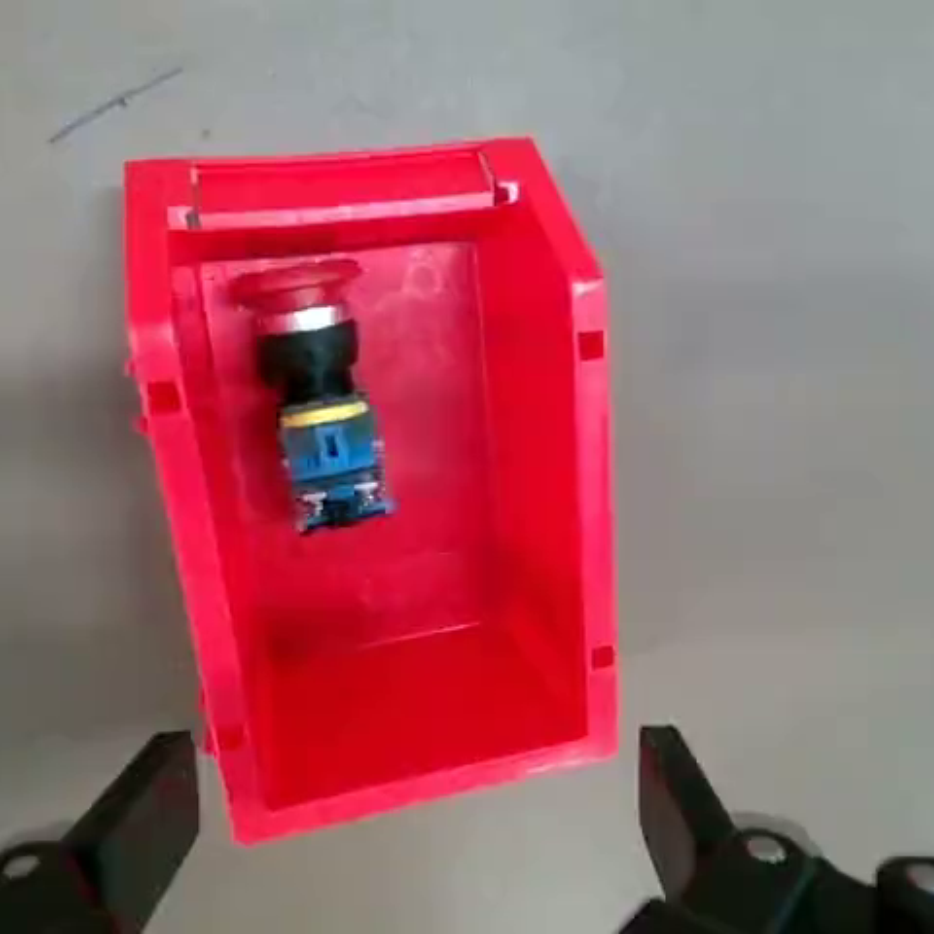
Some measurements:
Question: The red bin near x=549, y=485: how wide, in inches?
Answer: 4.3

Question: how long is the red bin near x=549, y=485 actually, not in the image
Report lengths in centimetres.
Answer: 18.1

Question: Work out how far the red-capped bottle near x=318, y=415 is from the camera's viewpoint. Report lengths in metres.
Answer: 0.219

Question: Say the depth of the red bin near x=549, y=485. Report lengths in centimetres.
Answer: 21.5

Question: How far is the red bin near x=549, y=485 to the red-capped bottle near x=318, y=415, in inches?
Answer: 2.8

